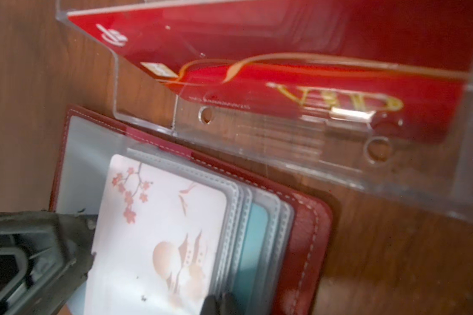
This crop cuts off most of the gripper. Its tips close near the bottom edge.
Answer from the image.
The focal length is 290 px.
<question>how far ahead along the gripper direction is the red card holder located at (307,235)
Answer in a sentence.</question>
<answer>The forward distance from the fingertips along the gripper's pointing direction to the red card holder located at (307,235) is 0.008 m.</answer>
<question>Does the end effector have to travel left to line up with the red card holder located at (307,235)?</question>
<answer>no</answer>
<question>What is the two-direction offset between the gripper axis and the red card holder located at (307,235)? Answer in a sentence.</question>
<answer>The sideways and vertical offset from the gripper's axis to the red card holder located at (307,235) is 0.029 m to the right and 0.023 m up.</answer>
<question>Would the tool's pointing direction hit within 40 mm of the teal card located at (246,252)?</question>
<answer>yes</answer>
